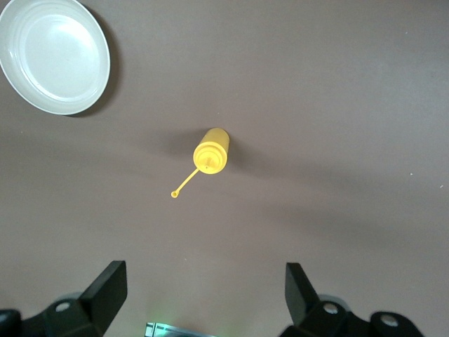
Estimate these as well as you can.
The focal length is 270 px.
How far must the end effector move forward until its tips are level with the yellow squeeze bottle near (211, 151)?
20.7 cm.
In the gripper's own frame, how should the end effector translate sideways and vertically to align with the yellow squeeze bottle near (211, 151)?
Left: 0.7 cm, then up: 6.1 cm.
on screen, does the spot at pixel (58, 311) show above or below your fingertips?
Below.
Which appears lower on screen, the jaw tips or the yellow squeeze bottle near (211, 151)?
The jaw tips.
